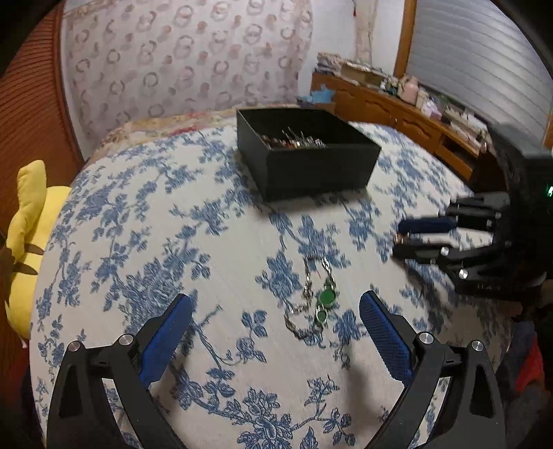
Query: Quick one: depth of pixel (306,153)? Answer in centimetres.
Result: 16.9 centimetres
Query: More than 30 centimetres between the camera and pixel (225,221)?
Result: no
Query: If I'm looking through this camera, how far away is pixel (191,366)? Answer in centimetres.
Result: 10.3 centimetres
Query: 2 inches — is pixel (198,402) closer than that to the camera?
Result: no
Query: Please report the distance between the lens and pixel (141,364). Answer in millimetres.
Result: 55 millimetres
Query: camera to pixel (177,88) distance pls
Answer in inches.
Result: 55.7 inches
